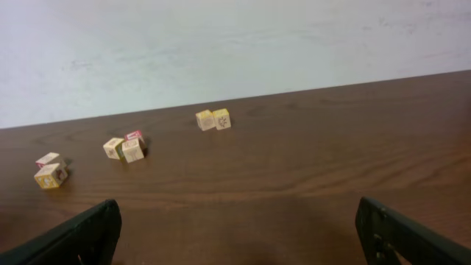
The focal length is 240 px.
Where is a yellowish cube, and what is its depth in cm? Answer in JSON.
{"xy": [221, 113], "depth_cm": 47.4}
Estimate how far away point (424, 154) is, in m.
0.337
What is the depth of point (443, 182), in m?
0.292
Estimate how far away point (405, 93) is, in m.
0.495
